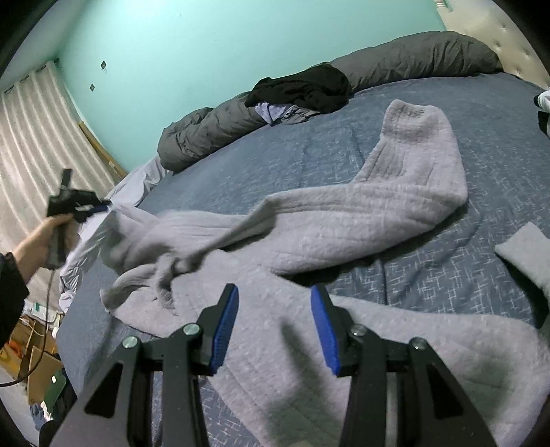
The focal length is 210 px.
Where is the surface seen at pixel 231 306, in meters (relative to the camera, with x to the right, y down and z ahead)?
(-0.021, 0.035, 0.099)

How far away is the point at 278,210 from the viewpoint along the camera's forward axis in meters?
0.225

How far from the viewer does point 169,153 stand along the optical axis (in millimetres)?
895

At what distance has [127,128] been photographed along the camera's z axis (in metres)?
1.238

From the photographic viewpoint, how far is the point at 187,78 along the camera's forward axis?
94.9 centimetres

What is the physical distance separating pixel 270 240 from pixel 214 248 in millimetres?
76

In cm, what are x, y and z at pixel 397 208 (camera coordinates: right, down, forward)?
(10.7, -2.4, 16.1)

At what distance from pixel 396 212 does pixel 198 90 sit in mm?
1342

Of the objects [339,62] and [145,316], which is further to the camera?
[339,62]

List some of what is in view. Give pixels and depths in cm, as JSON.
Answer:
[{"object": "fleece garment", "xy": [343, 219], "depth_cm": 18.6}, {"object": "bedspread", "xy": [429, 285], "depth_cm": 13.7}]

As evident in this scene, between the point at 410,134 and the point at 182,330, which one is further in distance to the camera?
the point at 410,134

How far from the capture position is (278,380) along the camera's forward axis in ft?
0.380

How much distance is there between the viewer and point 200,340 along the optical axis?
0.237 ft

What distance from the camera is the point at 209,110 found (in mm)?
1009

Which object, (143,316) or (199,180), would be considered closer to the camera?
(143,316)

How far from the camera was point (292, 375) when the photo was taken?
0.115 meters

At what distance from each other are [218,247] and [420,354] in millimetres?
233

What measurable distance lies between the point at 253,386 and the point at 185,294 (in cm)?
14.8
